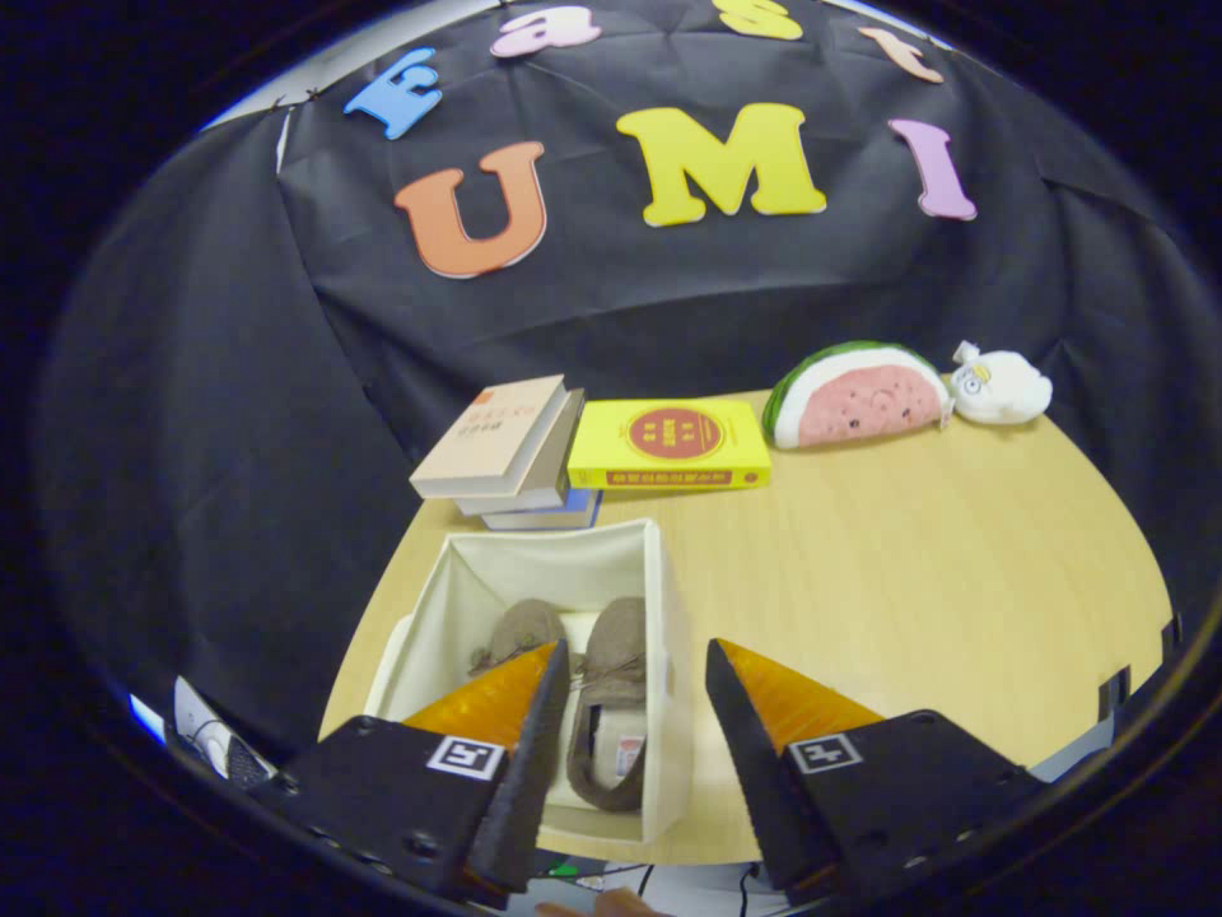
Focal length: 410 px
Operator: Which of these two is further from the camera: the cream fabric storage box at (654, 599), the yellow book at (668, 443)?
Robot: The yellow book
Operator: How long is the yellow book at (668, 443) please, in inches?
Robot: 10.3 inches
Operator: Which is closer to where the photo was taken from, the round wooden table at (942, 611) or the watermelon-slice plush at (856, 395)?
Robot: The round wooden table
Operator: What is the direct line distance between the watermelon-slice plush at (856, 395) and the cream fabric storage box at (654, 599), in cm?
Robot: 43.8 centimetres
